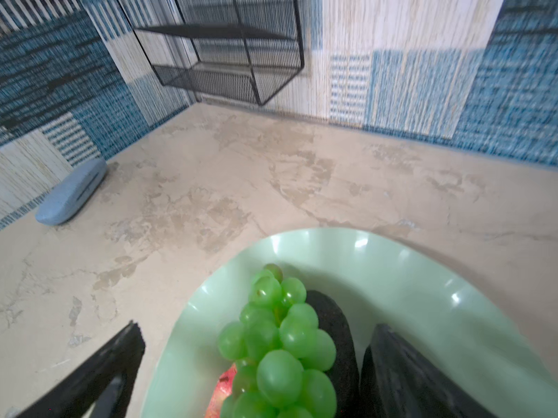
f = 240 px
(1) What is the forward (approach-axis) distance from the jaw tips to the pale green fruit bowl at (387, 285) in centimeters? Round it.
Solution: 8 centimeters.
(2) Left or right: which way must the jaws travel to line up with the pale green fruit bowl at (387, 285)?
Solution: Right.
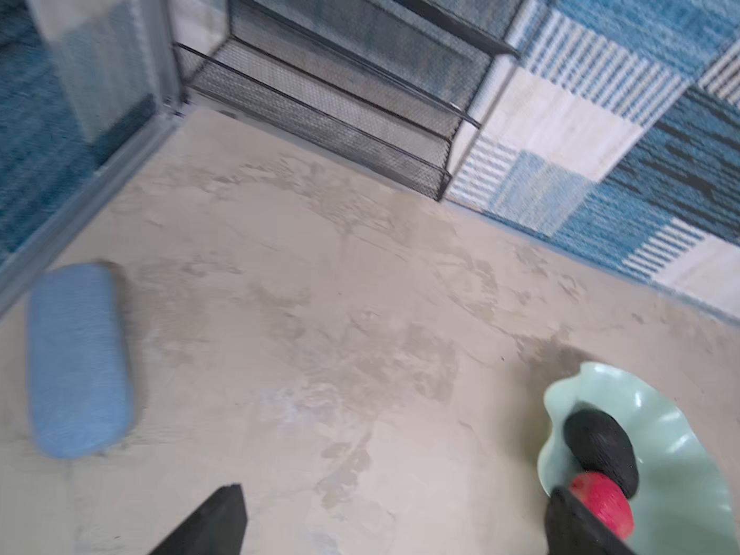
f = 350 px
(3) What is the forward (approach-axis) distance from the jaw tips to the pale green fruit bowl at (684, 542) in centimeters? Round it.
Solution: 16 centimeters.
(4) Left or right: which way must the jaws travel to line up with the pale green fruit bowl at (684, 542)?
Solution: Right.
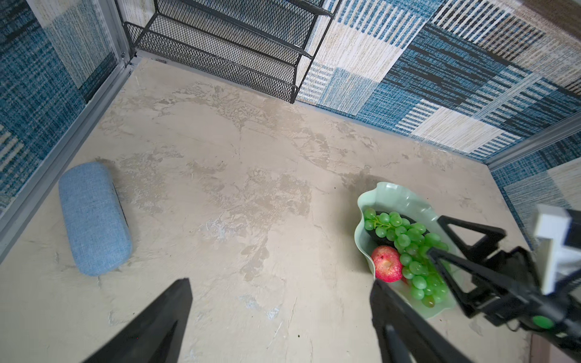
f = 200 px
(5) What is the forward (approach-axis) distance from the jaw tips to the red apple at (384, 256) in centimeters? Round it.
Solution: 20 centimeters.
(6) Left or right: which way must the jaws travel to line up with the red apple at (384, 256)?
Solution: Right.
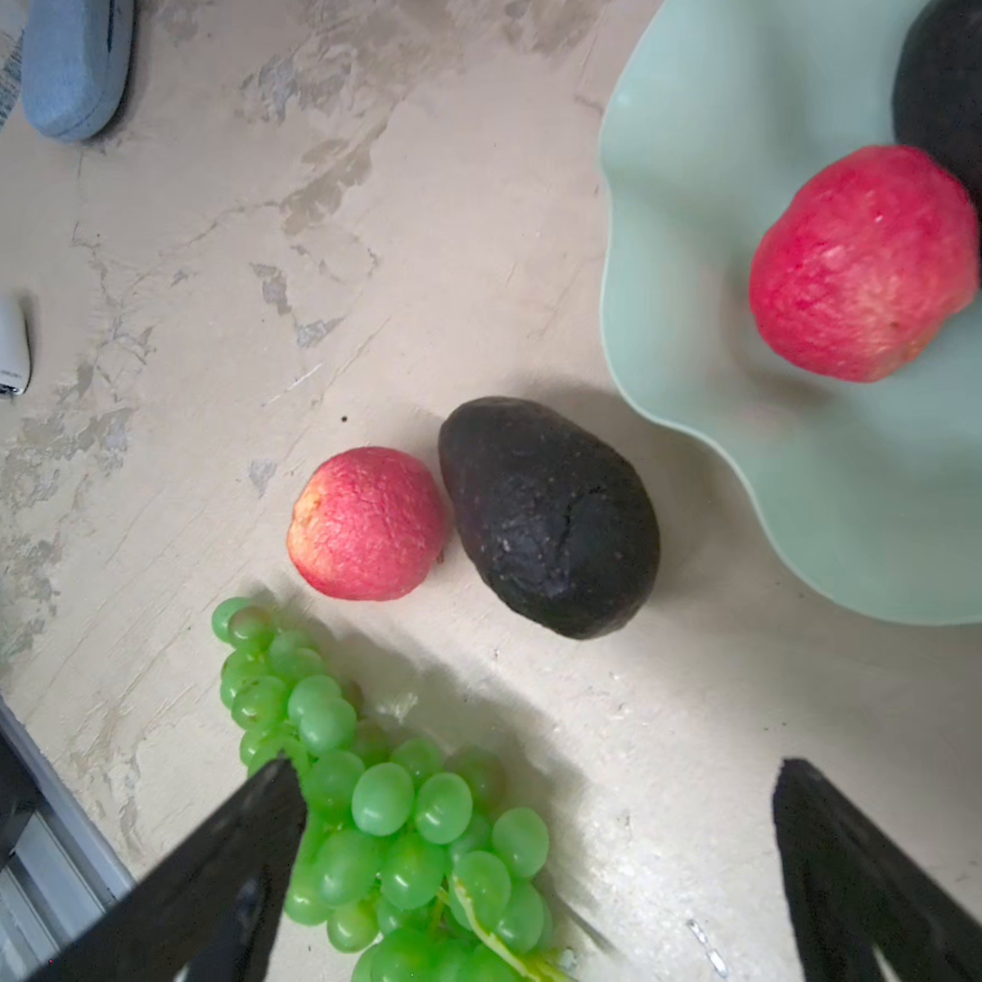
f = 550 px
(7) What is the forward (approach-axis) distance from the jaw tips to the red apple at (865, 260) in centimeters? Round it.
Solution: 9 centimeters.
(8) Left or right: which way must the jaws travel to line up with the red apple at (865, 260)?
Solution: Right.
